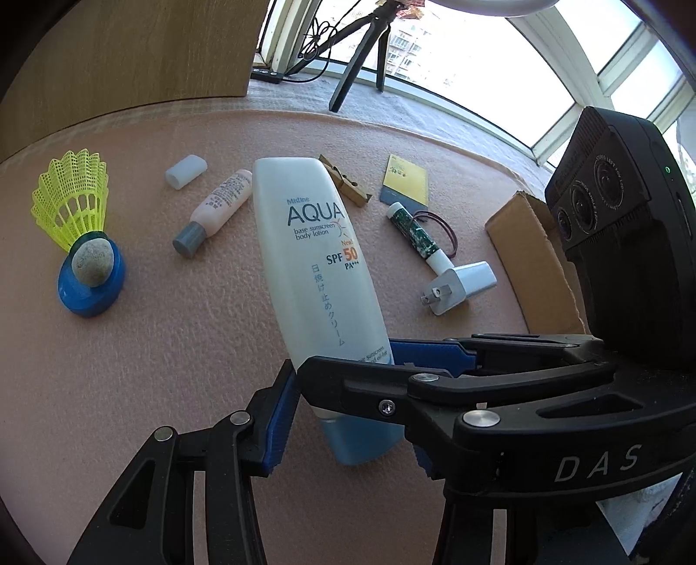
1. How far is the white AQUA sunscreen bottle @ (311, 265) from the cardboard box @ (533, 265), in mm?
230
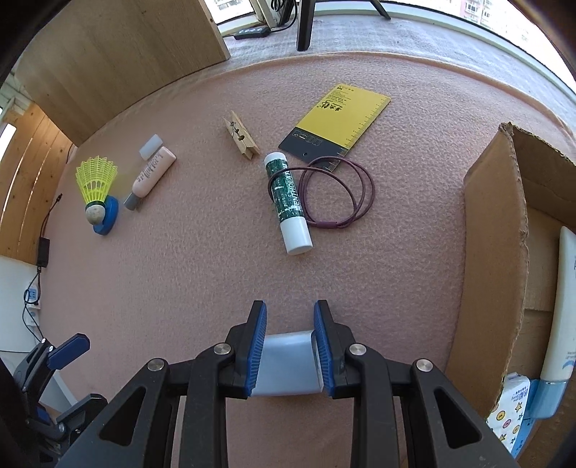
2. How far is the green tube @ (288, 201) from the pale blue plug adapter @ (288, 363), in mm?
92
